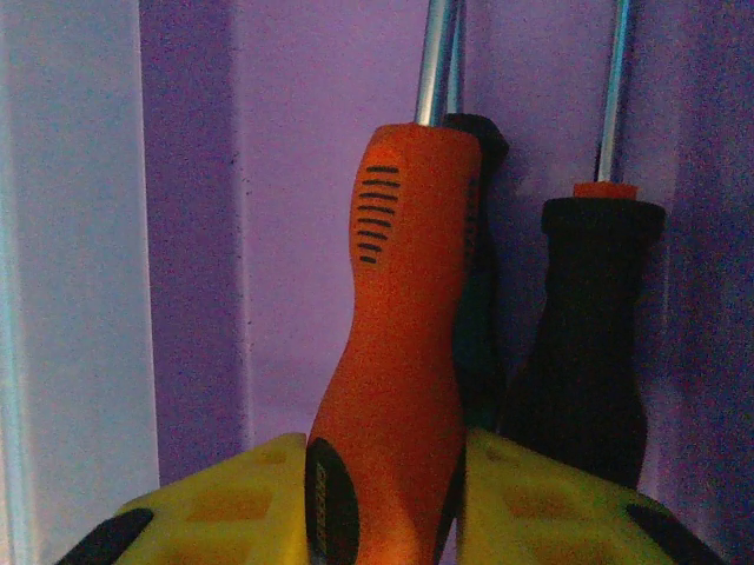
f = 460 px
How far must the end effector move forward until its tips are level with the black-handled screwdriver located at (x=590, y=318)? about 1.5 centimeters
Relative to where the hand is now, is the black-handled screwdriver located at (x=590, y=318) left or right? right
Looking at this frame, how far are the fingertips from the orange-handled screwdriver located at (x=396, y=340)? about 3.1 centimeters
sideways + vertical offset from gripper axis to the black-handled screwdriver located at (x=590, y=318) right: 4.3 centimeters, then up: 2.4 centimeters
